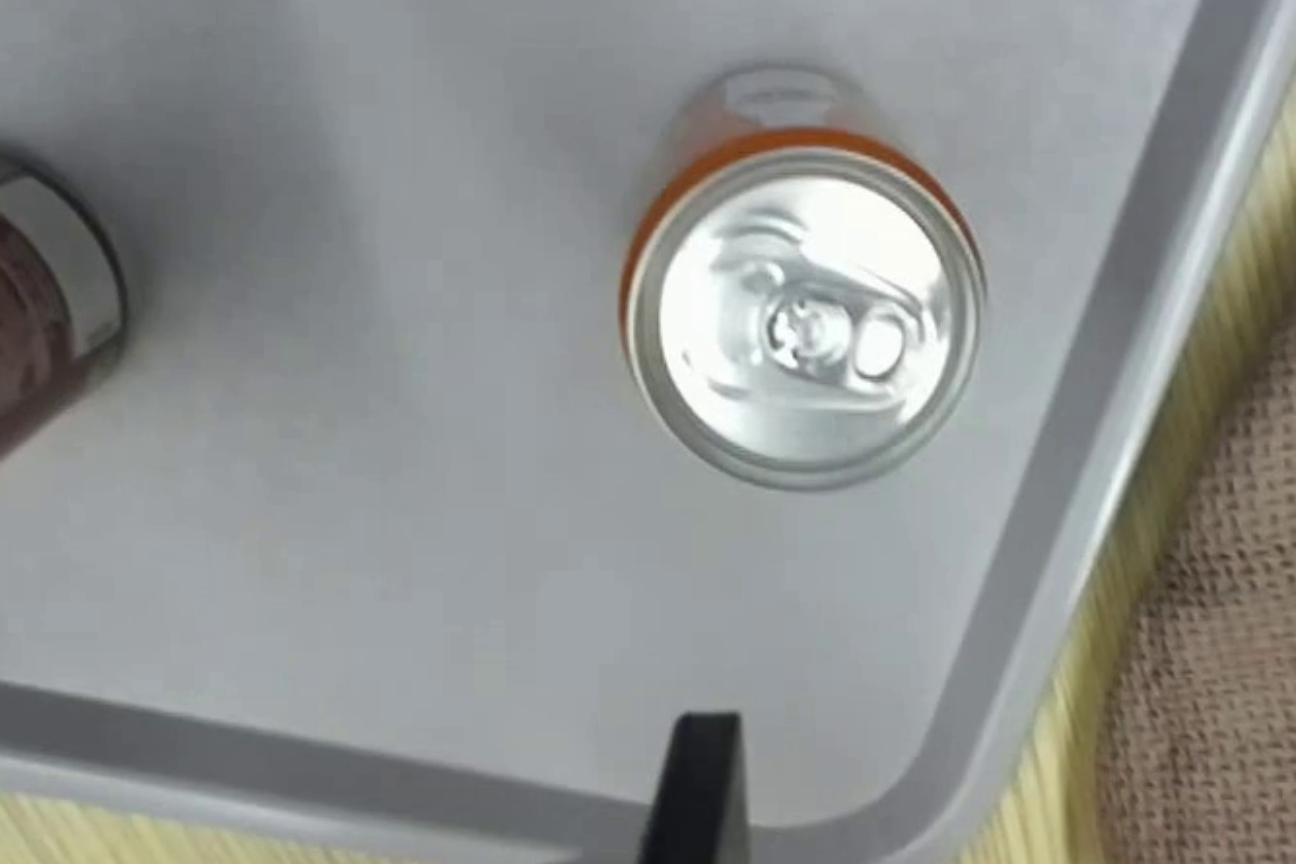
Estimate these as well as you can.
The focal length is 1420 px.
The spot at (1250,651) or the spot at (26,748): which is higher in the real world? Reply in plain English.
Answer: It's the spot at (1250,651).
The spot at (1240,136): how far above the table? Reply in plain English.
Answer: Its height is 1.9 cm.
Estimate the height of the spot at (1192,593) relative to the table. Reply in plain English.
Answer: It's 3.1 cm up.
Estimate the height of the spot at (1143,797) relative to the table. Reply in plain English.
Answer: It's 2.8 cm up.
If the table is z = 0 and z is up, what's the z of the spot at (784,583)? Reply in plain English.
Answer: It's 0.0 cm up.
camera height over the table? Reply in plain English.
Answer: It's 31.6 cm up.
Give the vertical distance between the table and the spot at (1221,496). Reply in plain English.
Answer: It's 3.3 cm up.
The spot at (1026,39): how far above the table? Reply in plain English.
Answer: Its height is 0.0 cm.
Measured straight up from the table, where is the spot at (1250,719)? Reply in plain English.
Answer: Its height is 3.5 cm.
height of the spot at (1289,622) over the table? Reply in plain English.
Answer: Its height is 4.0 cm.
